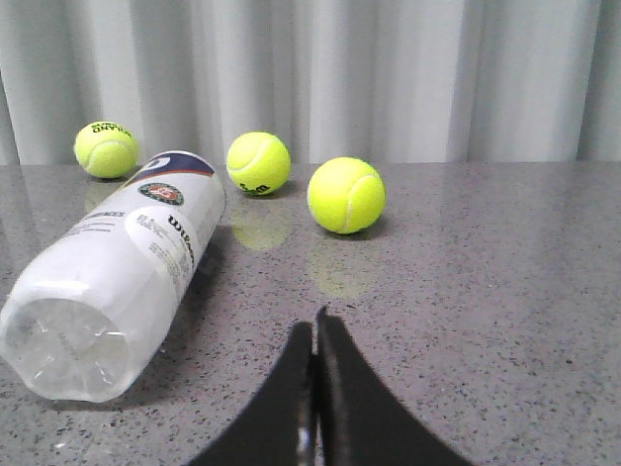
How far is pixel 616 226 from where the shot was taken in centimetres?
45.3

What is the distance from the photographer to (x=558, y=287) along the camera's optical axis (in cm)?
34.7

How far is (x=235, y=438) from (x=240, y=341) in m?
0.22

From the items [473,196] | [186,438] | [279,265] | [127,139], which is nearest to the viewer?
[186,438]

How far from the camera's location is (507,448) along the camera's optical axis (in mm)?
216

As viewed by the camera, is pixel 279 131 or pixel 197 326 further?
pixel 279 131

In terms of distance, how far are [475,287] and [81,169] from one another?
508mm

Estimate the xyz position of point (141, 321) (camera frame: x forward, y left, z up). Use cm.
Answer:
(23.2, 8.0, -4.2)

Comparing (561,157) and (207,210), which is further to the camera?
(561,157)

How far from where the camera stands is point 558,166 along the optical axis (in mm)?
647

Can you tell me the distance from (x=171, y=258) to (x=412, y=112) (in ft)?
1.51

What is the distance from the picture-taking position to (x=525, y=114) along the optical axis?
0.64 meters

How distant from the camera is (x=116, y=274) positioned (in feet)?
0.75

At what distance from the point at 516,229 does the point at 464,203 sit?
76mm

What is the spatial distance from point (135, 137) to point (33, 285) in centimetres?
44.9

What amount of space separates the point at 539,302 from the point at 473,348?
0.08 meters

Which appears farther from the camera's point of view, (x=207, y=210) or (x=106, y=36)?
(x=106, y=36)

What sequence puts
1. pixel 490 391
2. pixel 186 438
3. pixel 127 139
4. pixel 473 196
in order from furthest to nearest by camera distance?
pixel 127 139 > pixel 473 196 > pixel 490 391 > pixel 186 438

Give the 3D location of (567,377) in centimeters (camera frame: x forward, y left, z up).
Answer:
(25.9, -13.4, -7.5)

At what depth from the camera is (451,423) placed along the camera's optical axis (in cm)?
22.9

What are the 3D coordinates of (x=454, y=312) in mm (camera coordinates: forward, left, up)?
(316, -93, -51)

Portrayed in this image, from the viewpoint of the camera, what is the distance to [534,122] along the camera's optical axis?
2.117ft

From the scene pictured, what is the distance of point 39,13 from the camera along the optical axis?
1.891ft
